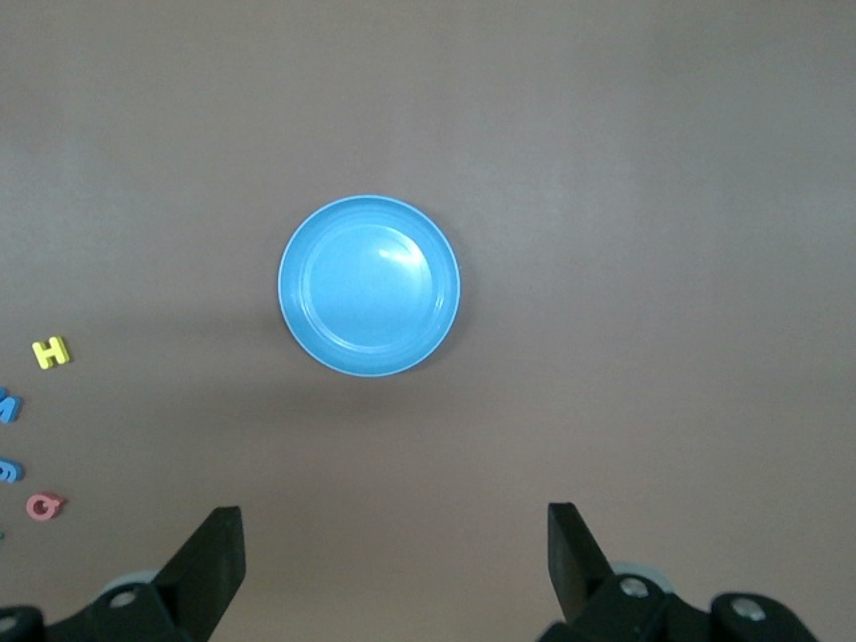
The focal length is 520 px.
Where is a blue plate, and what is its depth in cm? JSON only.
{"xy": [369, 280], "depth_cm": 58.0}
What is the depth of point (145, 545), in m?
0.617
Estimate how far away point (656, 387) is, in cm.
59.8
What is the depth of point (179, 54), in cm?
55.5
